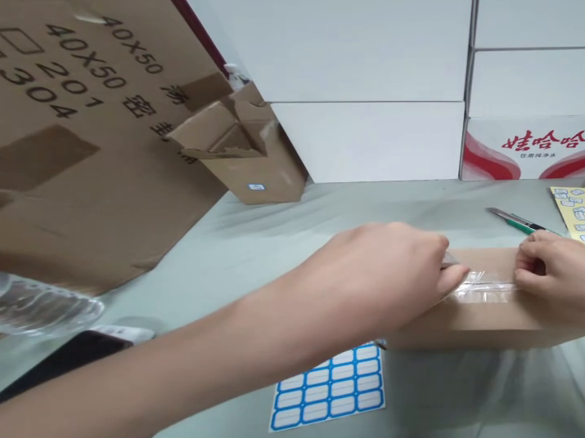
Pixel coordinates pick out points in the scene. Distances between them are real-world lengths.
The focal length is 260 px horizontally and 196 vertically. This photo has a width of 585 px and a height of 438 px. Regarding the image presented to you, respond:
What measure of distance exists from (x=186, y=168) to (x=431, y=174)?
0.49 metres

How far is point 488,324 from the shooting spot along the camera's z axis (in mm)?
173

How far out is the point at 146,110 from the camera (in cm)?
62.6

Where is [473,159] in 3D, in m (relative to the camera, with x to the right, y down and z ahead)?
(0.353, -0.180, 0.469)

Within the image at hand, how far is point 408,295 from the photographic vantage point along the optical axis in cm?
10.7

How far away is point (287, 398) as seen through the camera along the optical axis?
33.2cm

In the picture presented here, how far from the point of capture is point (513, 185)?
0.45 metres

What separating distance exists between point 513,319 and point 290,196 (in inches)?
21.57

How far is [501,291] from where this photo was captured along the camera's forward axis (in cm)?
18.2

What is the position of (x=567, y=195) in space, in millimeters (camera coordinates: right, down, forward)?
(530, -76, 359)

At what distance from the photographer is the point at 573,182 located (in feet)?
1.26

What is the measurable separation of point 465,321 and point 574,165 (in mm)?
569

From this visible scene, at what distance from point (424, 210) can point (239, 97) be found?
0.52 metres

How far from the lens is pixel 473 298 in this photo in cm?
19.0

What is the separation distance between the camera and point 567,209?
0.34 meters

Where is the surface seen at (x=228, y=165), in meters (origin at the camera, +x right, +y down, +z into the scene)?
(-0.097, -0.127, 0.598)

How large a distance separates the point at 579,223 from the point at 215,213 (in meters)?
0.75

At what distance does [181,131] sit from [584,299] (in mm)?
643
